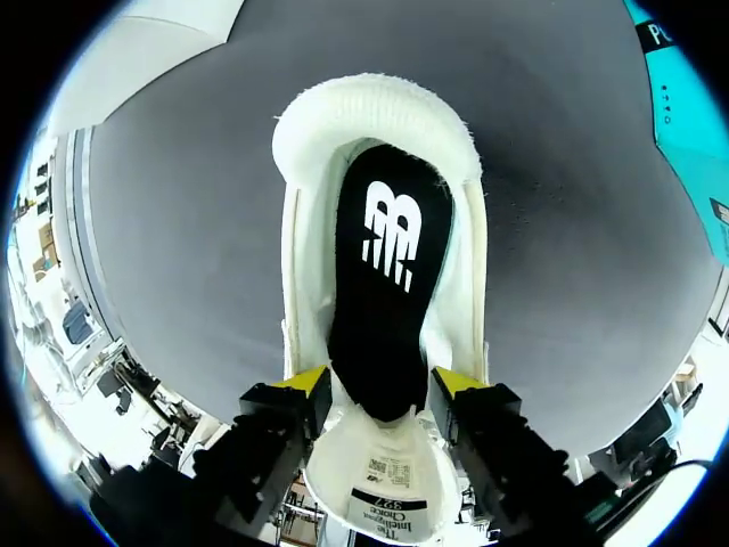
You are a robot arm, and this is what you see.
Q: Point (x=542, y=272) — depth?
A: 0.158 metres
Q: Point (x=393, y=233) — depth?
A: 0.120 metres
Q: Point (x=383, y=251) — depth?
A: 0.126 metres
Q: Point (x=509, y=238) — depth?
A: 0.151 metres
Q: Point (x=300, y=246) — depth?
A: 0.091 metres
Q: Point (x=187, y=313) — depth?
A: 0.235 metres
